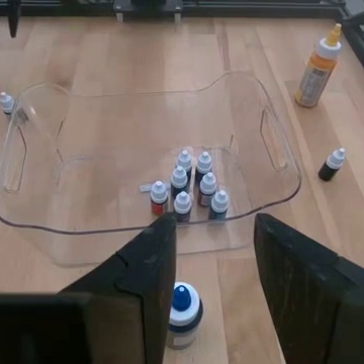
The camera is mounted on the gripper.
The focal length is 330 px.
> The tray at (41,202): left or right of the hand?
left
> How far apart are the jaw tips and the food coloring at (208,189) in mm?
249
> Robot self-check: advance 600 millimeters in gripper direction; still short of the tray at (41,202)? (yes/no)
No
